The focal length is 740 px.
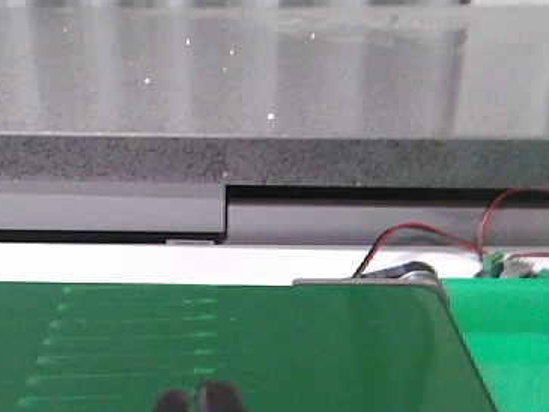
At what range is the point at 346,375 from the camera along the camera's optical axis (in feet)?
1.063

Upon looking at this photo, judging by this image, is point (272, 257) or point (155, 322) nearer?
point (155, 322)

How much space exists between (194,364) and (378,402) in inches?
3.15

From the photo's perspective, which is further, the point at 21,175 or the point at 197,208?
the point at 197,208

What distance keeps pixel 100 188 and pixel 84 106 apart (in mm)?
77

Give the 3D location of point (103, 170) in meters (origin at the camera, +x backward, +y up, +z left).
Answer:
(-0.536, 0.026, 0.126)

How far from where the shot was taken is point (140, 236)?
58.2 cm

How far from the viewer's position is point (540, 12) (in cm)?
100.1

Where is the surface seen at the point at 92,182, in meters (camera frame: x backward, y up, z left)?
(-0.541, 0.018, 0.135)

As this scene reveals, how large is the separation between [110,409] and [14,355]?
6.1cm

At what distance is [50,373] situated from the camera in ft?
1.023

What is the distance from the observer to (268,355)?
13.14 inches

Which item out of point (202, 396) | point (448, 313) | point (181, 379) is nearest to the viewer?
point (202, 396)

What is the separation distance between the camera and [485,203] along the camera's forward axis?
579mm

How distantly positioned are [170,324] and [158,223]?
9.22 inches

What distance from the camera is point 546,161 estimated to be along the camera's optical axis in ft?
1.791

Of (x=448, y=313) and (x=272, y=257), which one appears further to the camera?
(x=272, y=257)

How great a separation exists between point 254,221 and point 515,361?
21.4 cm

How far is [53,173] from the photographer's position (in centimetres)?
53.5

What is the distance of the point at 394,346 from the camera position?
13.58 inches

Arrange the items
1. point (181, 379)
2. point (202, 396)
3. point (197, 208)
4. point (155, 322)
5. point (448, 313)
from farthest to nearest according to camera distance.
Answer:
point (197, 208)
point (448, 313)
point (155, 322)
point (181, 379)
point (202, 396)

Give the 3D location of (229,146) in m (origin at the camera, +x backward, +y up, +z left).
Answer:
(-0.532, 0.043, 0.032)
